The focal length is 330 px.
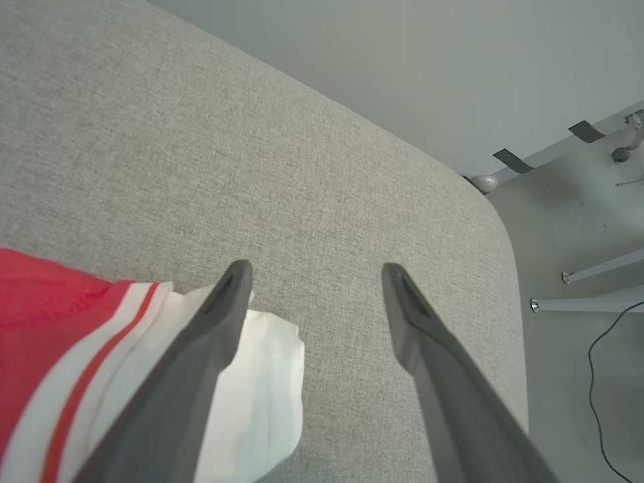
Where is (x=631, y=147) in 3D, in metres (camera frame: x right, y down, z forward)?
(1.418, -0.432, 1.517)

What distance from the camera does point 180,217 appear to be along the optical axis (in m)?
0.158

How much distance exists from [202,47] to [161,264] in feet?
0.484

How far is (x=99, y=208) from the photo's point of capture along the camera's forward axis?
14.0 centimetres

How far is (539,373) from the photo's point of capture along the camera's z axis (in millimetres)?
878

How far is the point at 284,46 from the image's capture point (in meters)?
0.404

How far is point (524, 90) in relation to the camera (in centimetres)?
39.5

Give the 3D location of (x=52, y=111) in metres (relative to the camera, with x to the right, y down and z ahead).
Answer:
(-0.125, -0.061, 0.142)

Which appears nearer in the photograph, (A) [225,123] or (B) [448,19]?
(A) [225,123]

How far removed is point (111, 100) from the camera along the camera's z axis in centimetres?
15.9

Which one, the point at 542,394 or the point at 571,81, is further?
the point at 542,394

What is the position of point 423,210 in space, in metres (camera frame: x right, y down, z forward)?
(0.079, -0.024, 0.260)

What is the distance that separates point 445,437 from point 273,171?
16.3cm

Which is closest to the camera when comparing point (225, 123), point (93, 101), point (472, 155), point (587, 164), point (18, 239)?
point (18, 239)

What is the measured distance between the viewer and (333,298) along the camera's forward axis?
19.0cm

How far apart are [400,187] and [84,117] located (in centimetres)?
20.4

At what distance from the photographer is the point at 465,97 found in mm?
420

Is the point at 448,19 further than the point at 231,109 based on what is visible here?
Yes

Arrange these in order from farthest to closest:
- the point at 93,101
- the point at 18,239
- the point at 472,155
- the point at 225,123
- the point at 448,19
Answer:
the point at 472,155 → the point at 448,19 → the point at 225,123 → the point at 93,101 → the point at 18,239

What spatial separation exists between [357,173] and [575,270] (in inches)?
42.83

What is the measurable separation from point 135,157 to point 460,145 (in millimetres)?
460

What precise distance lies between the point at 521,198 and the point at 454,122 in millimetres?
781

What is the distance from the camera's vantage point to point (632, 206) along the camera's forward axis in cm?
148.8
